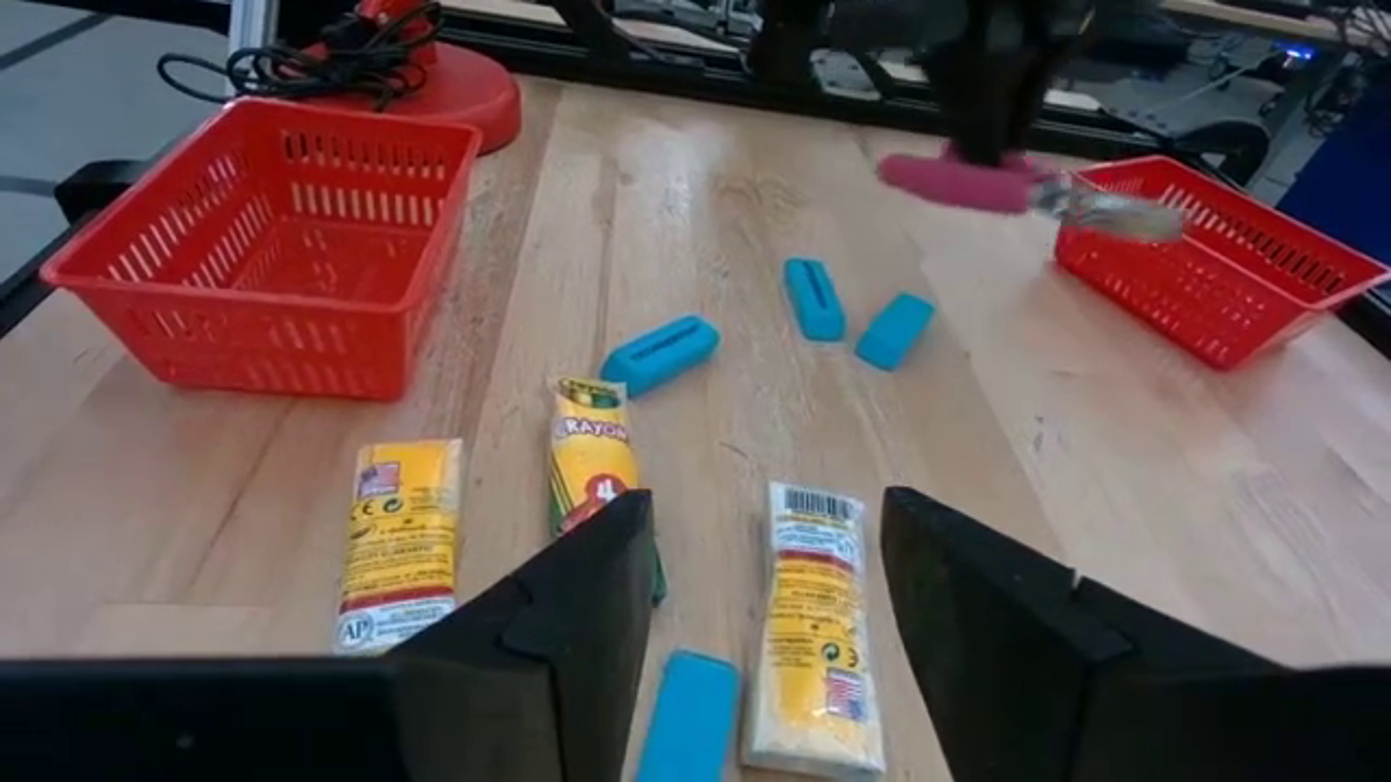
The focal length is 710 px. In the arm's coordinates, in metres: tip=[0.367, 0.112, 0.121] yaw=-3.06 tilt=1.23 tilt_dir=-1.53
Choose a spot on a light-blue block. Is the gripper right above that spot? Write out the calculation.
Light-blue block: at (694, 717)
Where the gripper would land: below the picture
Error right in the picture ≈ 0.000 m
Error up in the picture ≈ 0.022 m
Picture right, in the arm's axes = (cos(yaw), sin(yaw)) = (cos(-3.06), sin(-3.06)) = (-0.997, -0.082)
Picture up, in the arm's axes = (-sin(yaw), cos(yaw)) = (0.082, -0.997)
Move = error right × picture right + error up × picture up = 0.000 × (-0.997, -0.082) + 0.022 × (0.082, -0.997) = (0.002, -0.022) m
Target = tip + move = (0.367, 0.112) + (0.002, -0.022) = (0.369, 0.090) m
Length of the move = √(0.002² + (-0.022)²) = 0.022 m
Lined up (within 0.02 m)? 0.022 ≥ 0.02, so no
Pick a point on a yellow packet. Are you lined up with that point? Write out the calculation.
Yellow packet: at (816, 631)
Where the gripper would land: below the picture
Error right in the picture ≈ 0.037 m
Error up in the picture ≈ 0.047 m
Picture right, in the arm's axes = (cos(yaw), sin(yaw)) = (cos(-3.06), sin(-3.06)) = (-0.997, -0.082)
Picture up, in the arm's axes = (-sin(yaw), cos(yaw)) = (0.082, -0.997)
Move = error right × picture right + error up × picture up = 0.037 × (-0.997, -0.082) + 0.047 × (0.082, -0.997) = (-0.033, -0.050) m
Target = tip + move = (0.367, 0.112) + (-0.033, -0.050) = (0.334, 0.062) m
Length of the move = √((-0.033)² + (-0.050)²) = 0.060 m
Lined up (within 0.02 m)? 0.060 ≥ 0.02, so no
